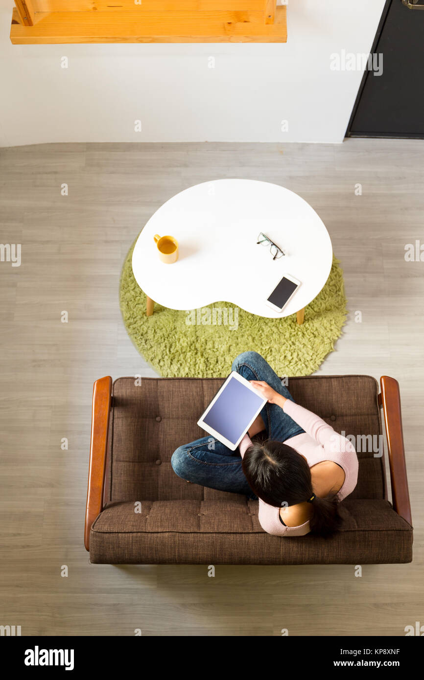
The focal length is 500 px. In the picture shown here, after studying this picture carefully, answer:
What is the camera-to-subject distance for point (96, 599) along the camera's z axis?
2295mm

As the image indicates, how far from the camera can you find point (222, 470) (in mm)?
1900

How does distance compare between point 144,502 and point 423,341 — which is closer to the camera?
point 144,502

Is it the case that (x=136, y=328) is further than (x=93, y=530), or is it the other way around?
(x=136, y=328)

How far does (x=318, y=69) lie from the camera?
8.42 ft

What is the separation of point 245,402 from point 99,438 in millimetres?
566

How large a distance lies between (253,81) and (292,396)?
1674 mm

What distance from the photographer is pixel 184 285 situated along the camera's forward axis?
2236 millimetres

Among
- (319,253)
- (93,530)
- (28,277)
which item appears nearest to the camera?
(93,530)

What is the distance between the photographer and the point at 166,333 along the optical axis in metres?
2.62

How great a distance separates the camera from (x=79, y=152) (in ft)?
9.71

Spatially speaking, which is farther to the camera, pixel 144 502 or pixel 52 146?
pixel 52 146

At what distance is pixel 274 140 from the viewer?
297cm

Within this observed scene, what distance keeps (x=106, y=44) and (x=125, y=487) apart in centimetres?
207

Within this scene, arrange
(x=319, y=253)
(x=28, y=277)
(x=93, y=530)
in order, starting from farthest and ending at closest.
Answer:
(x=28, y=277) → (x=319, y=253) → (x=93, y=530)

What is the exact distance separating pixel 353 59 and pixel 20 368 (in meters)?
2.30

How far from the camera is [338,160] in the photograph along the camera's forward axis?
2.96m

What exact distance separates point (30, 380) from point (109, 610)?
1.16m

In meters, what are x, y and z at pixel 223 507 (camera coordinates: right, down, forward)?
(0.04, 0.59, 1.77)

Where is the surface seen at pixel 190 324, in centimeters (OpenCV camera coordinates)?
(-11, -8, 263)

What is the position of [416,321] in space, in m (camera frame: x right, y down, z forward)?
(1.08, -0.10, 2.67)

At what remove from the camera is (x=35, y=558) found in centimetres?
234

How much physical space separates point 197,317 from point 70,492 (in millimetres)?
1064
